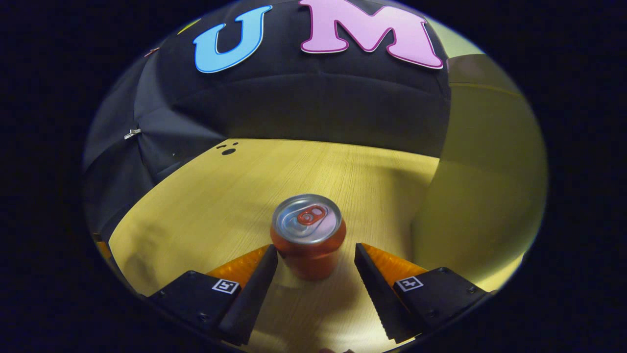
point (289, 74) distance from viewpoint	328 mm
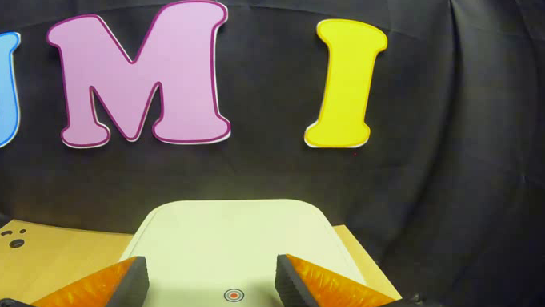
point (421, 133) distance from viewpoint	575 mm
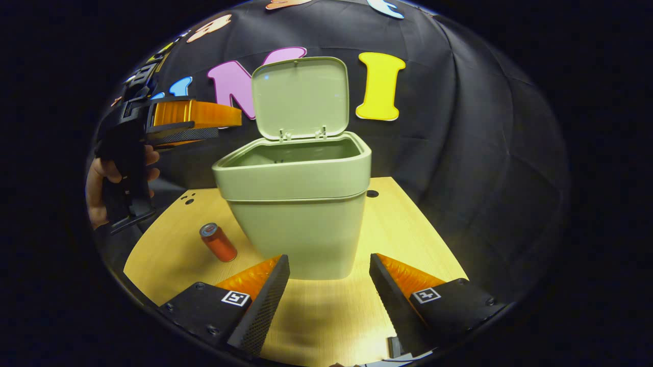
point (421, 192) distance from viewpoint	715 mm
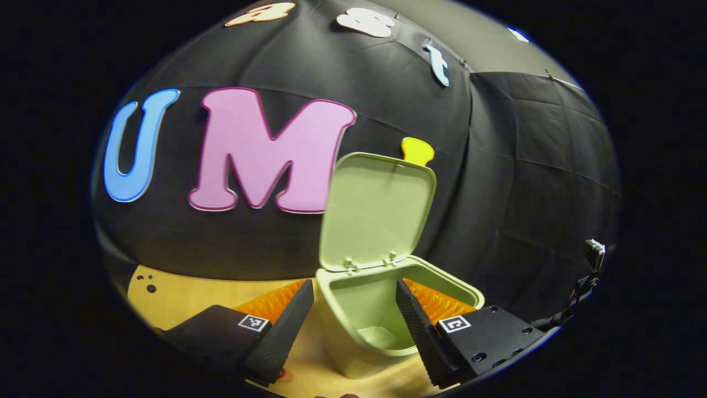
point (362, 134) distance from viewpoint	427 mm
